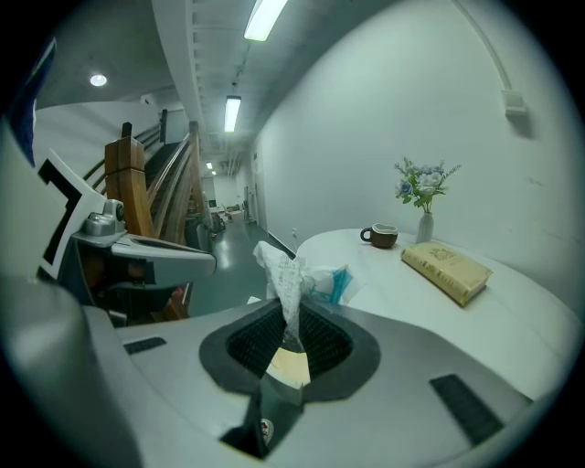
> Please report the distance between the lens and the point at [296, 124]. Report lengths in m.
1.25 m
> Please tell me the depth of the point at [280, 154] as seen from the camera. Report lengths in m.
1.72 m
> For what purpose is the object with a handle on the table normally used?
It is a mug, which is normally used for drinking beverages.
> How far away does the crumpled white papery wad at [285, 271] sit from the point where this was shot in m?
0.11 m
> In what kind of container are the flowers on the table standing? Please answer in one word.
Vase
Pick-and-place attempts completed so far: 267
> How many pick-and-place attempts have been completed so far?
A total of 267 pick-and-place attempts have been completed so far.
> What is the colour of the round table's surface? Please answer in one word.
White
